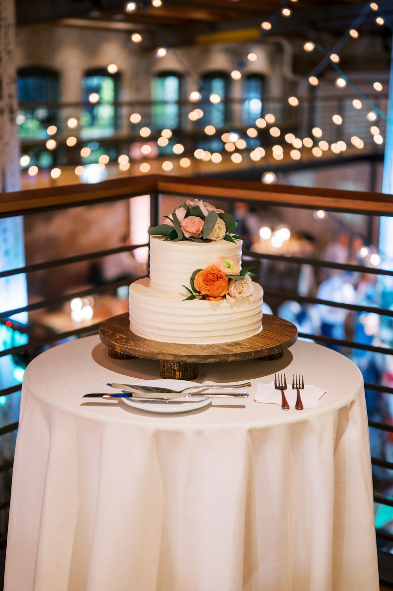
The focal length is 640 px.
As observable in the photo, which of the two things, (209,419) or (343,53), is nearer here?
(209,419)

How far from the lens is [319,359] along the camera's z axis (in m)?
1.65

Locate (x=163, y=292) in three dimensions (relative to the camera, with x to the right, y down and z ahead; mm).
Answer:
(-77, -7, 1501)

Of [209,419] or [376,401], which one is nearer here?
[209,419]

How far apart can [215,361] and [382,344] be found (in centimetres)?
581

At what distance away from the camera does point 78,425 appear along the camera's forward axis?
4.33 feet

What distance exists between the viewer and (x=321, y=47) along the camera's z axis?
9414 millimetres

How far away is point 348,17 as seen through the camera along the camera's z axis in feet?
29.3

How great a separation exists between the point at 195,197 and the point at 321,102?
8.16 meters

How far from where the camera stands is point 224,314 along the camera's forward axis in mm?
1449

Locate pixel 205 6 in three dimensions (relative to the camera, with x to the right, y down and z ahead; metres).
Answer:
(0.14, -4.45, 9.80)

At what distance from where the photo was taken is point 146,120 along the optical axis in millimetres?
10766

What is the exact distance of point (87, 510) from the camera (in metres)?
1.34

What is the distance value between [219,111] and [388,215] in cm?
955

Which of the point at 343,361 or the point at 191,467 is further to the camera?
the point at 343,361

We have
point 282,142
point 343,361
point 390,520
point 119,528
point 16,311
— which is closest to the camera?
point 119,528

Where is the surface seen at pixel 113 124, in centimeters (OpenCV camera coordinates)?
(-134, -277, 1032)

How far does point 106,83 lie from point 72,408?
9.93 meters

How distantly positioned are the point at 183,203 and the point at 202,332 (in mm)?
359

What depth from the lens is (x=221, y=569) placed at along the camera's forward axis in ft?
4.09

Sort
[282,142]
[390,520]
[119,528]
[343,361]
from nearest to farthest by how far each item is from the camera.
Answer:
[119,528]
[343,361]
[390,520]
[282,142]

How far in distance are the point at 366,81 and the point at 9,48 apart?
253 inches

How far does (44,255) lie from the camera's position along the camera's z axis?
10.2 meters
